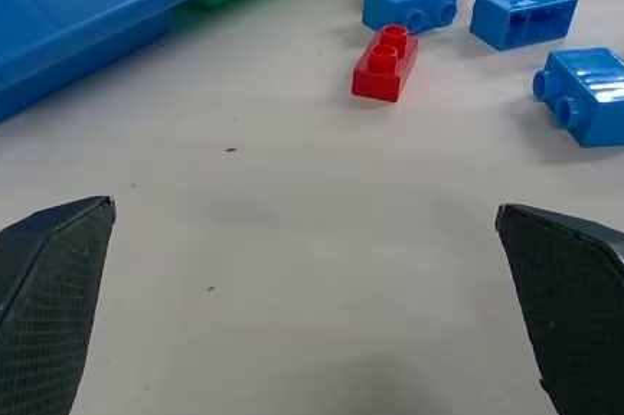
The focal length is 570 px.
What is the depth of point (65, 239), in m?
0.079
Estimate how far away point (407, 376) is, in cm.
11.1
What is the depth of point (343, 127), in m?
0.181
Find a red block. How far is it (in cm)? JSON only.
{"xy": [385, 67], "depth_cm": 18.9}
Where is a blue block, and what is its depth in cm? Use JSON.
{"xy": [600, 100], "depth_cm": 16.0}
